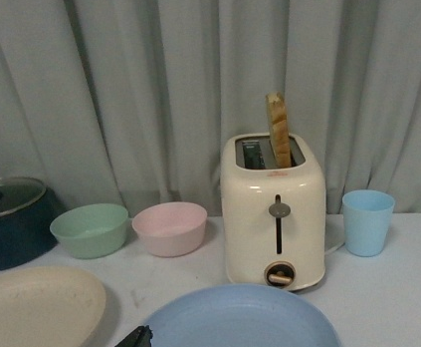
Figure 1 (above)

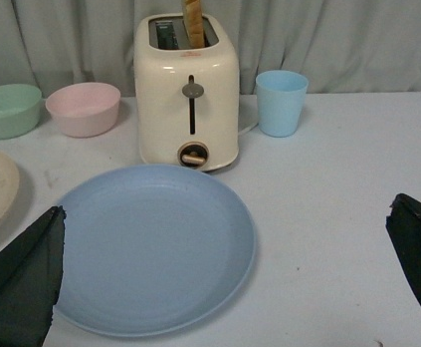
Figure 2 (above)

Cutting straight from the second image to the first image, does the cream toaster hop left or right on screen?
Right.
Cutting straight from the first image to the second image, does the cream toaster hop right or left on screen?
Left.
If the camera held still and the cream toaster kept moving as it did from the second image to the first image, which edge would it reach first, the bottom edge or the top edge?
The bottom edge.
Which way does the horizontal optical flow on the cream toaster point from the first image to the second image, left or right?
Left.
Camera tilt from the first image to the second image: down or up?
Down.
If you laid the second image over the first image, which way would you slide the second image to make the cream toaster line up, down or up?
Down.
